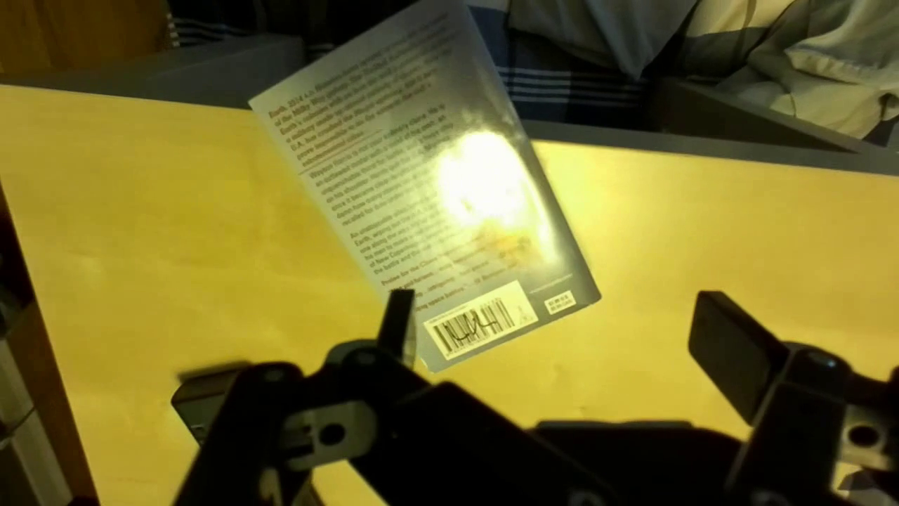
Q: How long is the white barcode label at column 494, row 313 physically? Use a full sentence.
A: The estimated length of the white barcode label at column 494, row 313 is 5.8 centimeters.
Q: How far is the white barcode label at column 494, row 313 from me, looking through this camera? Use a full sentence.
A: In camera coordinates, the white barcode label at column 494, row 313 has a depth of 28.5 centimeters.
